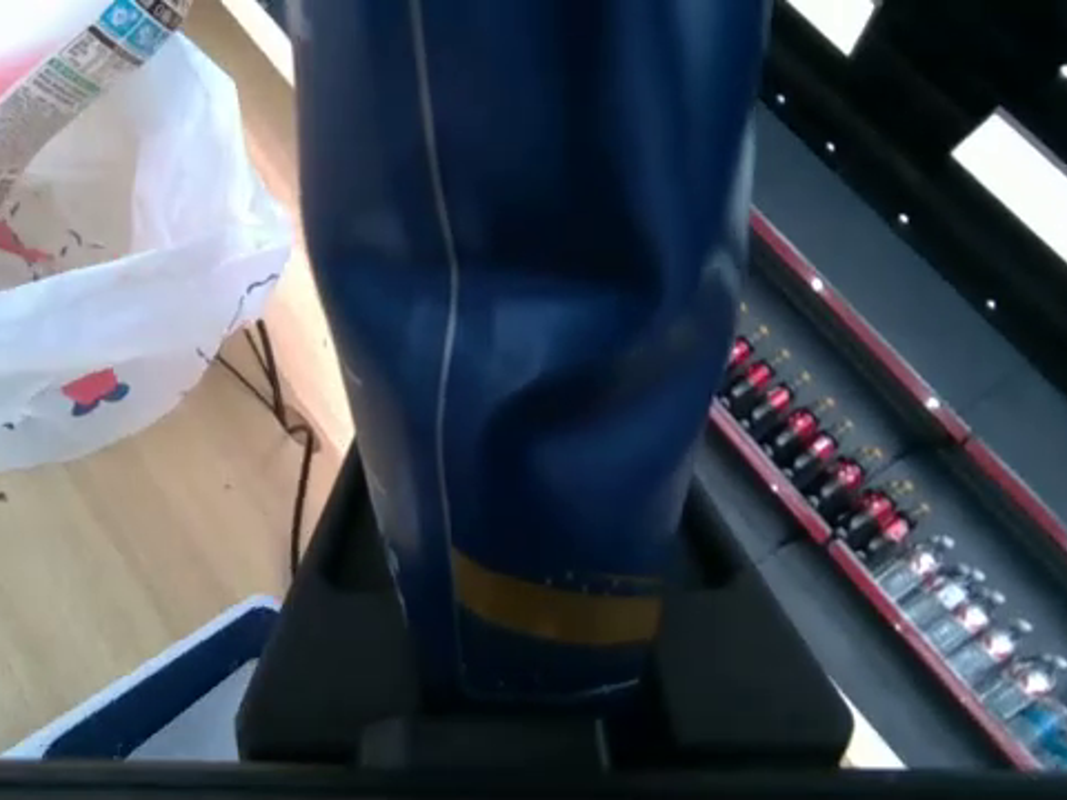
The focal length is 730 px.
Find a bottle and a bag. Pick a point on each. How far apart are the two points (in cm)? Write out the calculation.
Bottle: at (992, 647), depth ≈ 228.7 cm
Bag: at (10, 363), depth ≈ 20.8 cm
Difference across the image ≈ 200.7 cm
Depth difference = 228.7 - 20.8 = 207.9 cm
Straight-line distance = sqrt(difference across the image^2 + depth difference^2) = sqrt(200.7^2 + 207.9^2) = 289.0 cm
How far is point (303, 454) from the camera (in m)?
0.494
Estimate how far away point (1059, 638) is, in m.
2.265
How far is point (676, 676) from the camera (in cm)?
7.0
